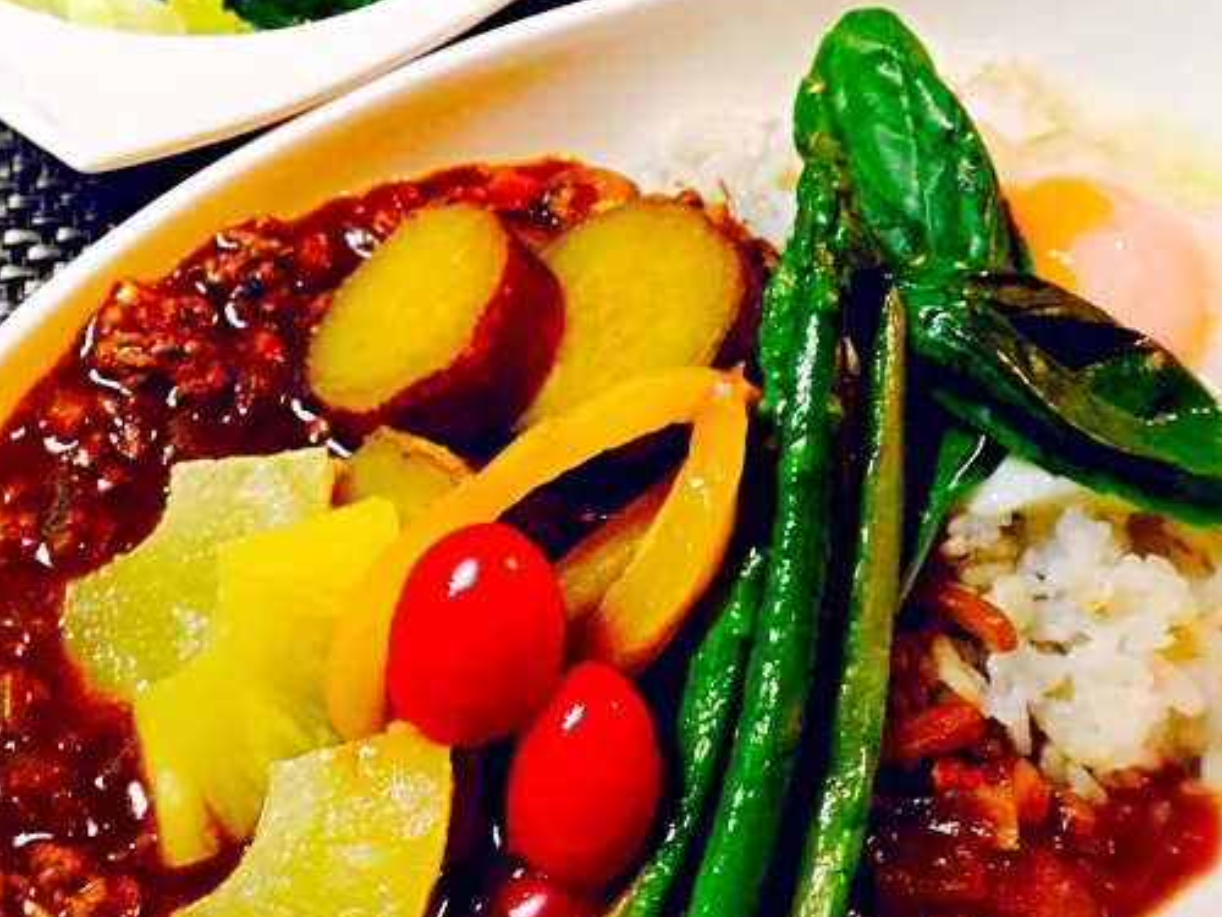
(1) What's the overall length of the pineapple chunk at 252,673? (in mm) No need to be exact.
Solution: 47
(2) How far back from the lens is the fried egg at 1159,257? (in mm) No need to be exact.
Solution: 323
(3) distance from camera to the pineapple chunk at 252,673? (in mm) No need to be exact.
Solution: 279
